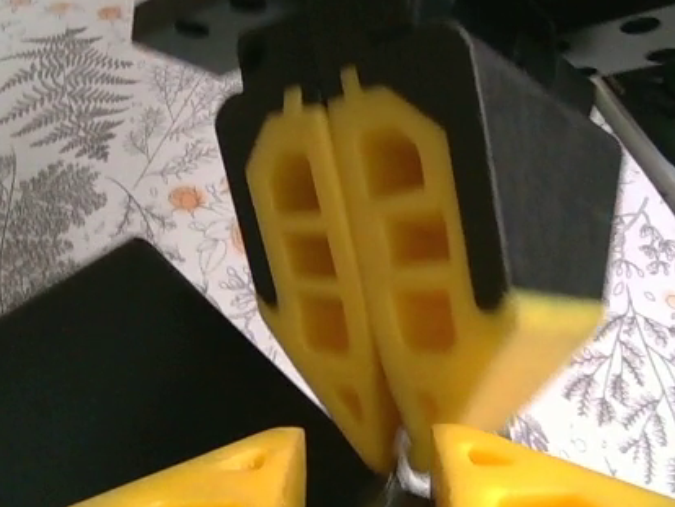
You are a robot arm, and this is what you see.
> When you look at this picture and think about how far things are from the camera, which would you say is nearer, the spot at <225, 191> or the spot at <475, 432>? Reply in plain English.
Looking at the spot at <225, 191> and the spot at <475, 432>, what sits nearer the lens is the spot at <475, 432>.
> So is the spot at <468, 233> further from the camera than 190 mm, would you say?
no
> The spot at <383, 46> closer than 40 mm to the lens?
no
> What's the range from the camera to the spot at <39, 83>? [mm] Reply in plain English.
The estimated depth of the spot at <39, 83> from the camera is 457 mm.
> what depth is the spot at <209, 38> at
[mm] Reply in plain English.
The picture puts the spot at <209, 38> at a depth of 121 mm.
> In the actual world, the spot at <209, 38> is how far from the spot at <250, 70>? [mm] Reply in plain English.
The distance of the spot at <209, 38> from the spot at <250, 70> is about 18 mm.
